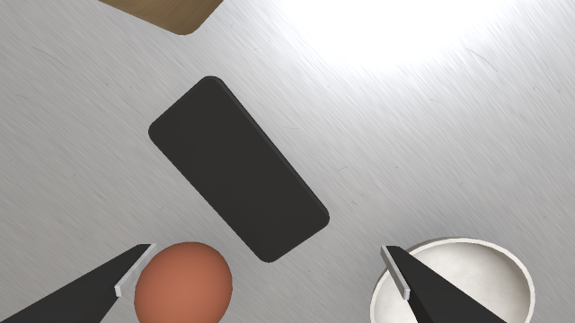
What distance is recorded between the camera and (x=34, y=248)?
0.240 metres

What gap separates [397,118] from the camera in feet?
0.660

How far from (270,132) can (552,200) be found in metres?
0.219

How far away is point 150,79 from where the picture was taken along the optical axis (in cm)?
20.0

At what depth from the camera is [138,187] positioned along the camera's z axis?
8.74 inches

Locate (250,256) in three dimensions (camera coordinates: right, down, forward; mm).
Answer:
(-31, 79, 234)

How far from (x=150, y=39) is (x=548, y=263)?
0.348 metres

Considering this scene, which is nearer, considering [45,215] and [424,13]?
[424,13]

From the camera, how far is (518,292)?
0.210 metres

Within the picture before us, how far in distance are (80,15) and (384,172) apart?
241 millimetres

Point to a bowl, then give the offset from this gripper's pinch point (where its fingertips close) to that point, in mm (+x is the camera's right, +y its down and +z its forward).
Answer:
[466, 272], offset (152, 54, 113)

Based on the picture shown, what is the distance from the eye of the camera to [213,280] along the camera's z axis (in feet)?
0.615

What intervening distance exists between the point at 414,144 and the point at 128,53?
0.213 m

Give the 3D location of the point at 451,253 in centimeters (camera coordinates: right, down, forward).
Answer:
(12.9, 7.3, 22.2)

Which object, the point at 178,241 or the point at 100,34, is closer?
the point at 100,34

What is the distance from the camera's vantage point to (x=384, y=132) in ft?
0.669

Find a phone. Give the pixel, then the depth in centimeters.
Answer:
(238, 170), 20.7 centimeters

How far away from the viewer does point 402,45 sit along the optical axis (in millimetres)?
189

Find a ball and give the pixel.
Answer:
(184, 285)
